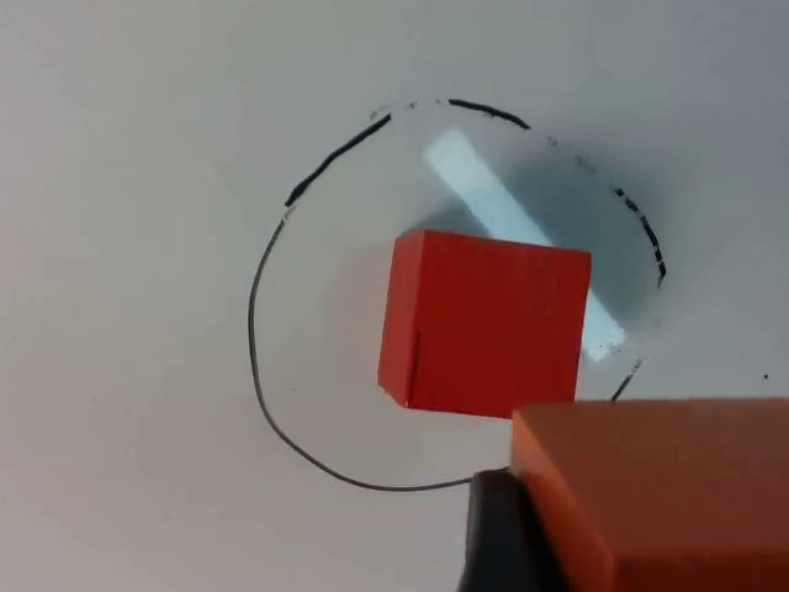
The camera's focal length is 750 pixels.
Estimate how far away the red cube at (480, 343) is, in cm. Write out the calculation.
True size ≈ 4.9 cm
Edges: (471, 414), (494, 239)
Size in the image = sqrt((494 - 471)^2 + (414 - 239)^2) = 177 px
Distance from the camera = focal length * true size / size in the image = 750 * 4.9 / 177 = 20.8 cm
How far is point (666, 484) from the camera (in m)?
0.089
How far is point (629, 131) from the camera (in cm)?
27.3
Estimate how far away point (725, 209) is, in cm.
27.9
